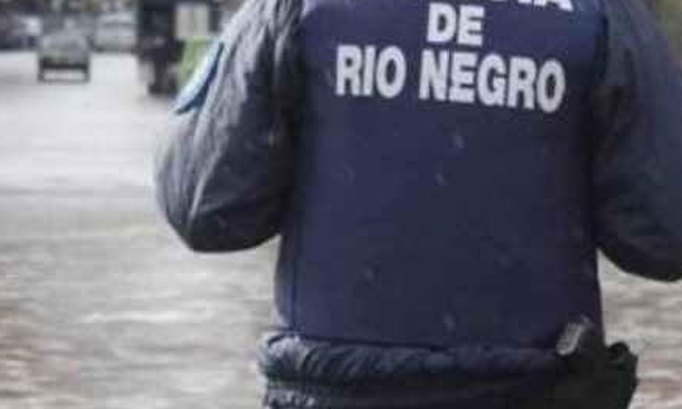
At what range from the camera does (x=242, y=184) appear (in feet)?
16.3

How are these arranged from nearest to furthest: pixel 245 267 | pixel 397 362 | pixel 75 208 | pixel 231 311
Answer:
pixel 397 362, pixel 231 311, pixel 245 267, pixel 75 208

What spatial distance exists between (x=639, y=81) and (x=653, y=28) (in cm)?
10

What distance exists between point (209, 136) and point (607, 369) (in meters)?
0.67

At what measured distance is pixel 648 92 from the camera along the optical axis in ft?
16.2

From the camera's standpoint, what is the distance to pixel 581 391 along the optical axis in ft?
15.9

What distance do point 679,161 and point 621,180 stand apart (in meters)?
0.09

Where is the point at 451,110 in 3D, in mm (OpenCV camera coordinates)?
(156, -133, 4879)

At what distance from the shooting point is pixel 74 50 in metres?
76.5

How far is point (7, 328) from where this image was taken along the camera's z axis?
15.5 meters

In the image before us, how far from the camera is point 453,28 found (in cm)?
490

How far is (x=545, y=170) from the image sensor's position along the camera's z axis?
491 cm

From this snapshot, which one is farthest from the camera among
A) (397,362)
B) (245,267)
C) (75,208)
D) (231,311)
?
(75,208)

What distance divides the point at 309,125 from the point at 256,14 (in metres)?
0.18

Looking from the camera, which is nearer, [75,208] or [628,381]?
[628,381]

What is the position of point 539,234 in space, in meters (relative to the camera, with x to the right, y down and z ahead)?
(0.28, 0.04, 4.90)

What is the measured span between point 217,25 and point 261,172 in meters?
69.0

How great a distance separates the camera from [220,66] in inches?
199

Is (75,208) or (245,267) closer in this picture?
(245,267)

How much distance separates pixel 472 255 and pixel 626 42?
15.3 inches

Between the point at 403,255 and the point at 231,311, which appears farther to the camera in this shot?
the point at 231,311

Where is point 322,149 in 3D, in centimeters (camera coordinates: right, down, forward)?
(-3, -8, 494)

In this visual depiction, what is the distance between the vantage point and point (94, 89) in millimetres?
70079
